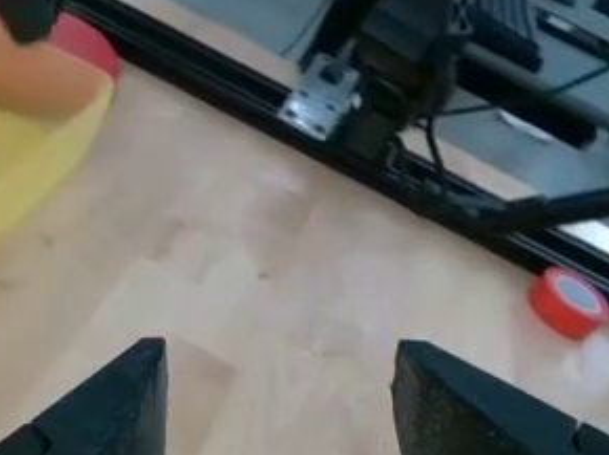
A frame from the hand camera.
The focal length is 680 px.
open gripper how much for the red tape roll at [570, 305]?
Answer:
2.4 in.
